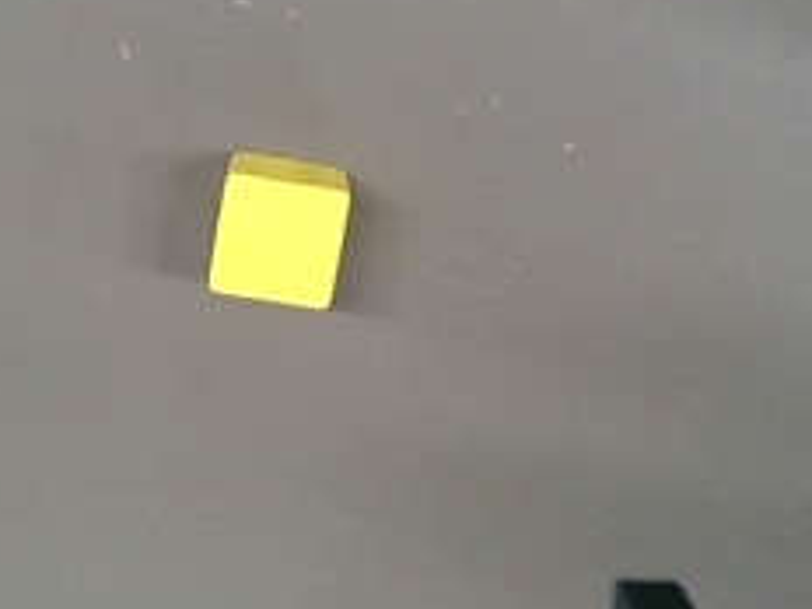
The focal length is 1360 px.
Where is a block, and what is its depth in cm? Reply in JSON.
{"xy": [278, 232], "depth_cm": 53.6}
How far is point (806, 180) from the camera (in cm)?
57.9
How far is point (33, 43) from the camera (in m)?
0.57
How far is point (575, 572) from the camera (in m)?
0.61
